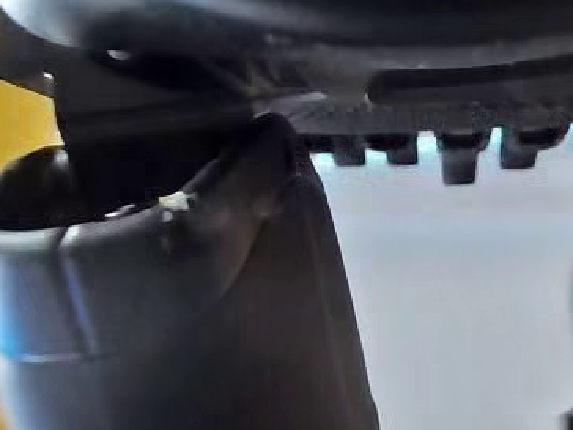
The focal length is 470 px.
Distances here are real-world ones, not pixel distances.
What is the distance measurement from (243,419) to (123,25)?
0.06m

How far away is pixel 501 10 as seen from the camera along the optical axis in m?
0.05

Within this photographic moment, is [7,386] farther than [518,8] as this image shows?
Yes

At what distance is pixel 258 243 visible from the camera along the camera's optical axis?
0.07 metres

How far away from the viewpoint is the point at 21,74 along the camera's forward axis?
7.4 cm

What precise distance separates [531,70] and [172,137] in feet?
0.17

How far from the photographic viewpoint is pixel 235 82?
0.236 ft

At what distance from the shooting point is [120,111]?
73 millimetres

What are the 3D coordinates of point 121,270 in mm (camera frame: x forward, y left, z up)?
(67, 21, -7)

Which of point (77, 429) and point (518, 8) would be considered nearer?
point (518, 8)

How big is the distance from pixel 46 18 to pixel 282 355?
0.185ft

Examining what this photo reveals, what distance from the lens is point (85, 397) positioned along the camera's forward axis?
0.07 meters

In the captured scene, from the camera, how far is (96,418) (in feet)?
0.24

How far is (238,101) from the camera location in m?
0.07

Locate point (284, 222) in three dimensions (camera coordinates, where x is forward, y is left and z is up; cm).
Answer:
(7.7, 0.0, -0.1)

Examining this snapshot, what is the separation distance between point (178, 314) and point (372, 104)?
4.1 centimetres

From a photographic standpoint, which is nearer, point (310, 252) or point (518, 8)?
point (518, 8)

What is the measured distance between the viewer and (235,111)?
74 mm

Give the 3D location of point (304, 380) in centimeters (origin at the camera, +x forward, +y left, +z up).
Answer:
(7.8, -0.3, -2.7)
